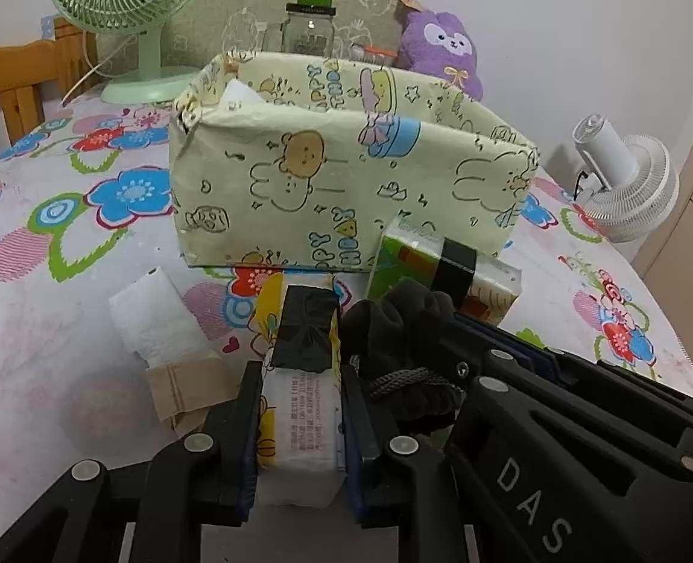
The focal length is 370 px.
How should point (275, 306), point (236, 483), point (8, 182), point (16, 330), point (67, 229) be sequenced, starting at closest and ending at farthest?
point (236, 483)
point (275, 306)
point (16, 330)
point (67, 229)
point (8, 182)

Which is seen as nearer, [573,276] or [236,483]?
[236,483]

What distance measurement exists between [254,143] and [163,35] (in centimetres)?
56.2

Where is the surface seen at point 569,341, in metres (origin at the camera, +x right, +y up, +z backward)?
(0.153, -0.040, -0.218)

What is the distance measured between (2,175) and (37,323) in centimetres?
23.5

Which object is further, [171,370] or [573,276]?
[573,276]

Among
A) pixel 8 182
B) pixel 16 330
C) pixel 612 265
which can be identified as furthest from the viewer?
pixel 612 265

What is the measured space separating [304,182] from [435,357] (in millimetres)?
100

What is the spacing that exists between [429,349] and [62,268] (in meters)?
0.213

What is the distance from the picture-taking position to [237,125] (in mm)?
141

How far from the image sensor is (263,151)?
15.4cm

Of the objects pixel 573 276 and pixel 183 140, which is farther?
pixel 573 276

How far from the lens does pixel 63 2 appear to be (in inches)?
9.93

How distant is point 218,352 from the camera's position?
0.544 ft

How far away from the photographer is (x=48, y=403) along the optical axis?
12.2cm

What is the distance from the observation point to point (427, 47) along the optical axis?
49.8 centimetres

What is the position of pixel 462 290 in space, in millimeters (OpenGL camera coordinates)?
(55, -4, -169)

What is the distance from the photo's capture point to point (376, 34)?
55.8cm

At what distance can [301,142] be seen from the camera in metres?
0.152

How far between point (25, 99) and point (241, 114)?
0.692 metres

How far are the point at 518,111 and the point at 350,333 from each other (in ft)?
2.555

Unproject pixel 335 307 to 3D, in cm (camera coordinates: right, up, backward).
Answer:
(-0.3, -0.9, -12.2)

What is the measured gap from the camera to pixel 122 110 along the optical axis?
37.8 cm
